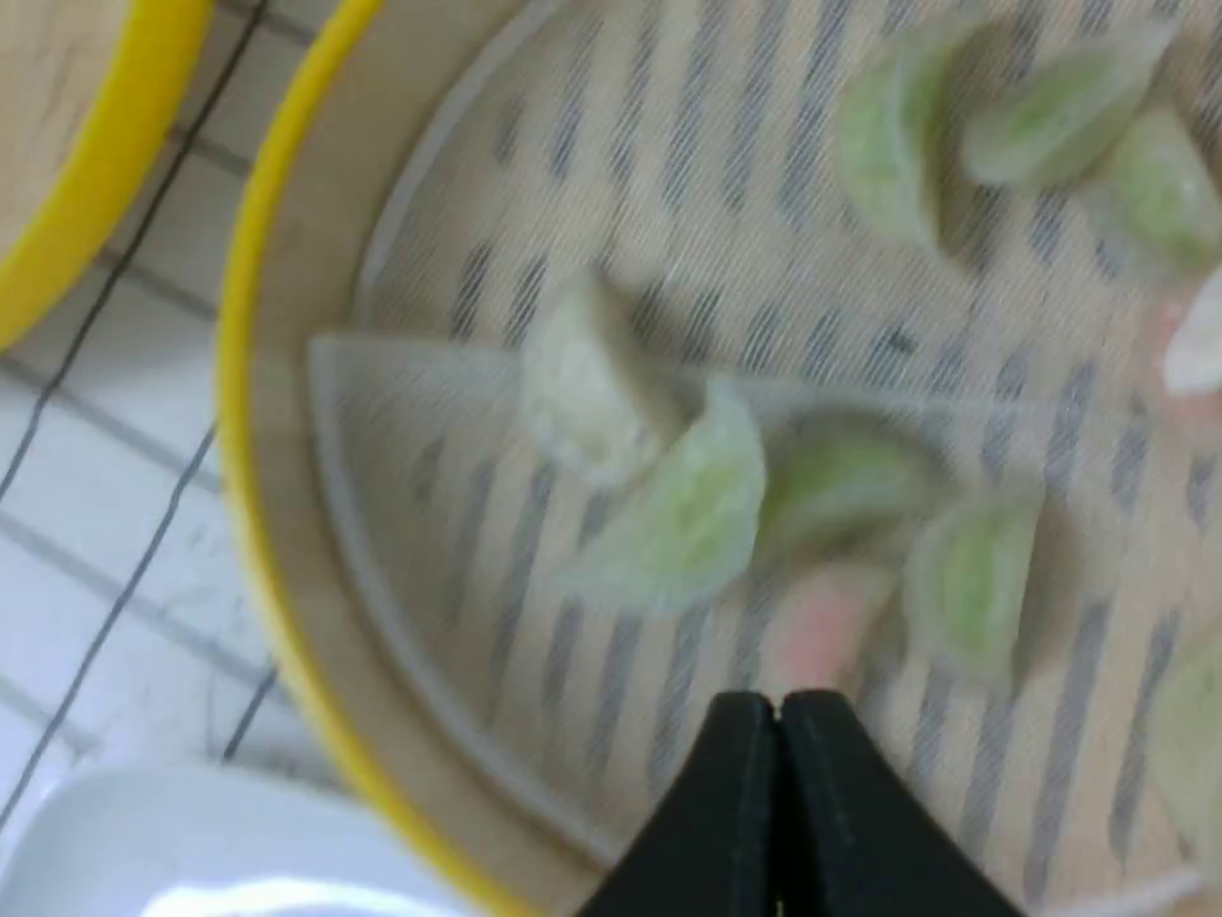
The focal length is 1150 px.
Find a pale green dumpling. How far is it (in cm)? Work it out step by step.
Position in the image: (670, 552)
Edges: (644, 482), (749, 562)
Apparent size = √((749 − 644)² + (562 − 482)²) = 132 px
True size ≈ 2.8 cm
Distance = focal length × true size ÷ apparent size = 1150 × 2.8 ÷ 132 = 24.4 cm
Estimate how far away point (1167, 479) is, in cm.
23.6
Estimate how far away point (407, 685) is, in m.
0.243
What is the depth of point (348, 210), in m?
0.244
